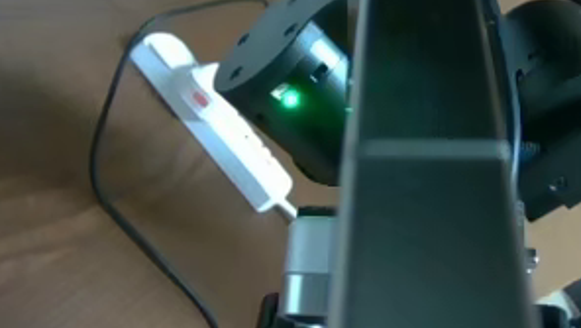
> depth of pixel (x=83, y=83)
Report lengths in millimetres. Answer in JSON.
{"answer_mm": 599}
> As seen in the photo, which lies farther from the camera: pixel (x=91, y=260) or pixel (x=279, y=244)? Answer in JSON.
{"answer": "pixel (x=279, y=244)"}
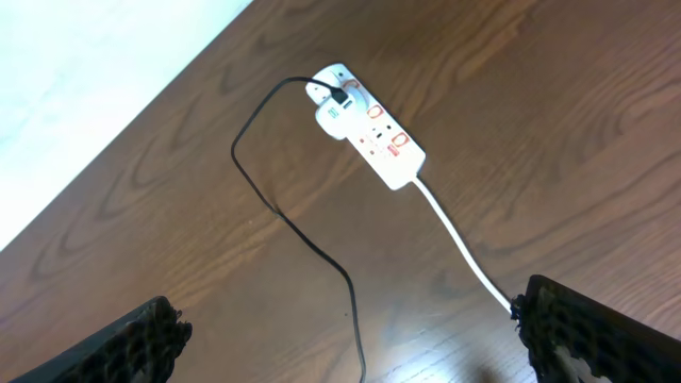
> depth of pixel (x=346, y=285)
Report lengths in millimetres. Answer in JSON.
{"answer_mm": 486}
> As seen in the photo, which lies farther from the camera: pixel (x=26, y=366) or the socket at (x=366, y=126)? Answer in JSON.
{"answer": "pixel (x=26, y=366)"}
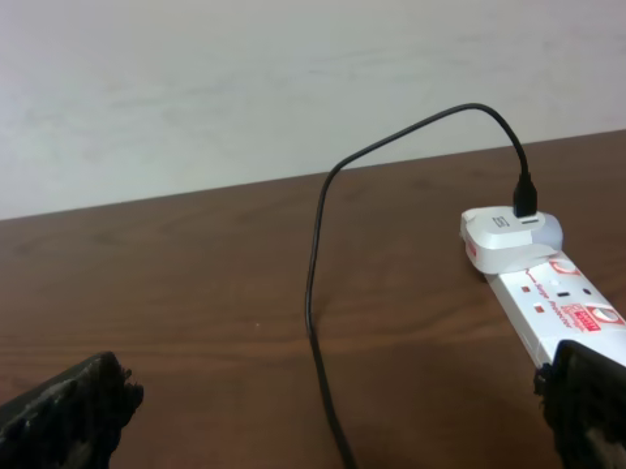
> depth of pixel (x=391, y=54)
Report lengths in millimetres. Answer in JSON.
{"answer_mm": 533}
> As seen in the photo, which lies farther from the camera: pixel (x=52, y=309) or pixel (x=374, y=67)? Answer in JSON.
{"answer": "pixel (x=374, y=67)"}
